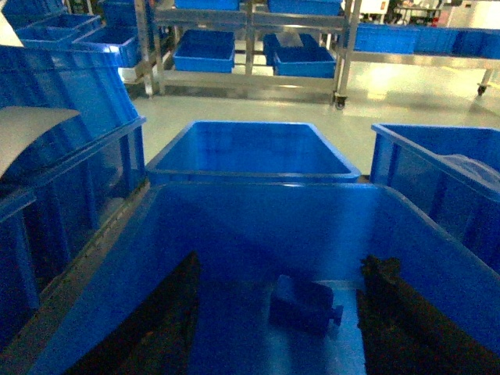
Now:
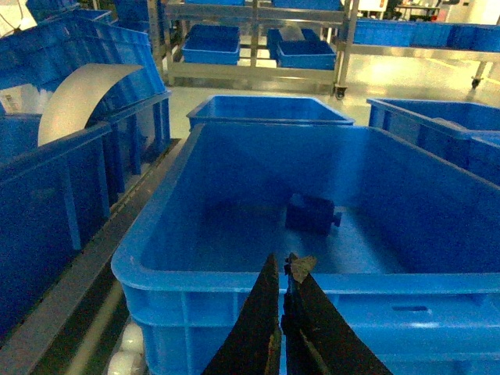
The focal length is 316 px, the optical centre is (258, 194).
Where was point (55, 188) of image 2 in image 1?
out of view
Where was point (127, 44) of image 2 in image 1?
[82, 70]
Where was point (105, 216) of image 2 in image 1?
[32, 307]
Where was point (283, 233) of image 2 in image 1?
[265, 334]
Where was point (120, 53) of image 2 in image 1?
[67, 83]
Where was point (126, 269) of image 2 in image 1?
out of view
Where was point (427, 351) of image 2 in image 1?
out of view
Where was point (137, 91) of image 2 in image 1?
[90, 128]
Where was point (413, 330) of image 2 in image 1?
out of view
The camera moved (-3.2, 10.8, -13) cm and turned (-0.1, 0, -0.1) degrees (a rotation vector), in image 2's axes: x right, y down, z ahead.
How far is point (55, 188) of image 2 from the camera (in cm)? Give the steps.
In image 1: out of view, so can't triangulate
Depth: about 38.8 cm
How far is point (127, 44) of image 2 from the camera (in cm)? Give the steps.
In image 1: (82, 70)
Lens distortion: small
With the camera's turn undone = (82, 70) rotated by (0.1, 0, 0.1) degrees = (82, 69)
Parallax in x = 82 - 127 = -45 px
Pixels from centre = 82 - 258 = -176 px
Depth = (focal length * move right - pixels from centre * move ahead) / parallax = (316 * (-3.2) - (-176) * (-13)) / (-45) = (-1011.2 - 2288) / (-45) = -3299.2 / (-45) = 73.3 cm
